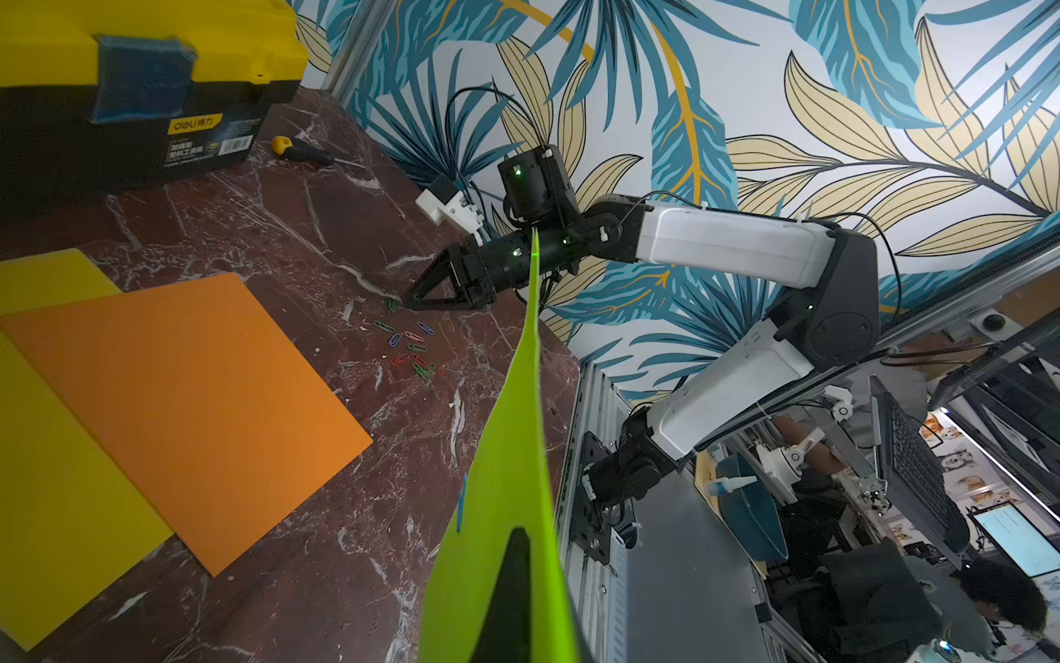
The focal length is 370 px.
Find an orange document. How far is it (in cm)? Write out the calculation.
Pixel: (174, 367)
Edges: (114, 297), (294, 508)
Apparent size = sqrt((294 - 114)^2 + (508 - 297)^2) = 277 px
Actual size ≈ 21.0 cm
Depth = focal length * actual size / apparent size = 370 * 21.0 / 277 = 28.1 cm
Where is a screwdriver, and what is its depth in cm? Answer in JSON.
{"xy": [296, 150], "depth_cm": 50.9}
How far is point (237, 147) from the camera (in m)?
0.413
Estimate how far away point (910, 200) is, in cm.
59.3
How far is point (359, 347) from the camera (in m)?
0.429
